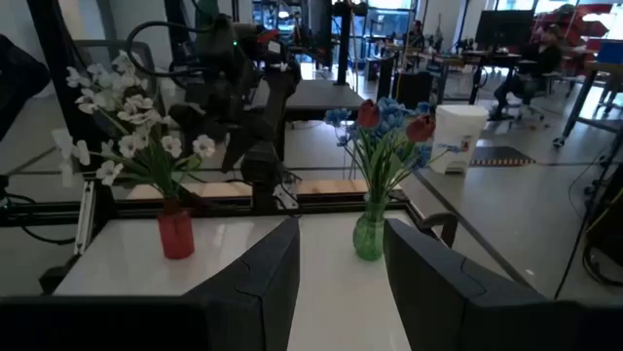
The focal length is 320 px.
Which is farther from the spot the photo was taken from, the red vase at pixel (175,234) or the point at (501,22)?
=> the point at (501,22)
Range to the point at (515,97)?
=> 500 centimetres
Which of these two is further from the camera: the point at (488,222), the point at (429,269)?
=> the point at (488,222)
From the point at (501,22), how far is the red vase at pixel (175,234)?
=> 525 centimetres
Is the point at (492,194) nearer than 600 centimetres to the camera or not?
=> yes
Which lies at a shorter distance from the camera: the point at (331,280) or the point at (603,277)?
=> the point at (331,280)
